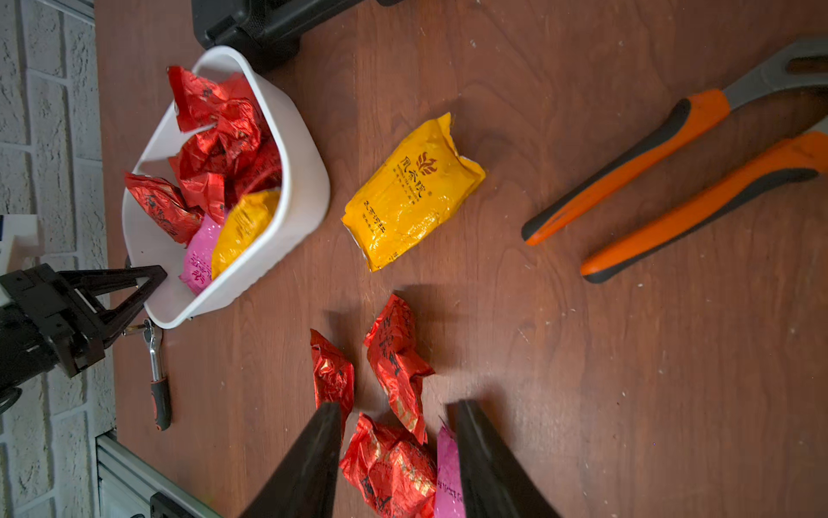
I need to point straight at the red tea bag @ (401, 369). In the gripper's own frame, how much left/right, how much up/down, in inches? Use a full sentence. Aligning the claw with the red tea bag @ (401, 369) in the gripper's own frame takes 0.1 inches to the left and 2.2 inches down.
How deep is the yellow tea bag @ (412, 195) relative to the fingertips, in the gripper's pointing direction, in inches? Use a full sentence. The forward offset of the yellow tea bag @ (412, 195) from the gripper's fingertips along the tool axis is 5.2 inches.
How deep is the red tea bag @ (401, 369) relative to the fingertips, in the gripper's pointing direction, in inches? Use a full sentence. The forward offset of the red tea bag @ (401, 369) from the gripper's fingertips along the tool axis is 2.9 inches.
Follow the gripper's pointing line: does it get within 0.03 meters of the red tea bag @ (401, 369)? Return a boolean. False
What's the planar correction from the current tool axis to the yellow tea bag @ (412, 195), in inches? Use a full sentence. To line the gripper up with the yellow tea bag @ (412, 195) in its own frame, it should move 0.2 inches to the right and 1.3 inches up.
